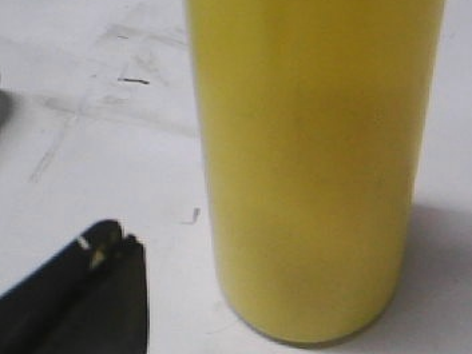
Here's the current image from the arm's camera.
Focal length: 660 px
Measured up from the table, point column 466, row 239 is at 0 mm.
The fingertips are 95 mm off the table.
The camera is 193 mm above the table.
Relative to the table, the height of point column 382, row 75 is 104 mm.
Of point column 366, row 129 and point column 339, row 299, point column 339, row 299 is lower.
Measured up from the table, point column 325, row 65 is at 109 mm.
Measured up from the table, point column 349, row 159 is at 80 mm.
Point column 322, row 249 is 46 mm above the table.
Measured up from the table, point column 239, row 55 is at 108 mm.
